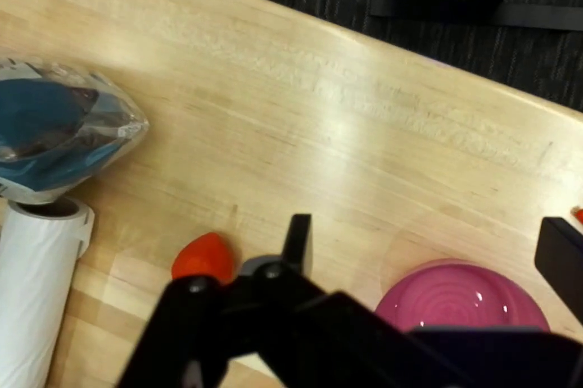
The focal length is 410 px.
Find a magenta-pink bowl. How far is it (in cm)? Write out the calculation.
Position in the image: (462, 298)
Edge pixels: (383, 297), (530, 296)
Apparent span = √((530 - 383)² + (297 - 296)²) = 147 px
Real span ≈ 10.7 cm
Depth = focal length · real span / apparent span = 410 · 10.7 / 147 = 29.8 cm
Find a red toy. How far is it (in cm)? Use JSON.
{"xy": [204, 256], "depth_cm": 32.0}
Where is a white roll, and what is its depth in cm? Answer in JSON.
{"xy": [32, 298], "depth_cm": 33.4}
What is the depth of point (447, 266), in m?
0.312
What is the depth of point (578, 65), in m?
1.121
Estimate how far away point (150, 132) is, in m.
0.341
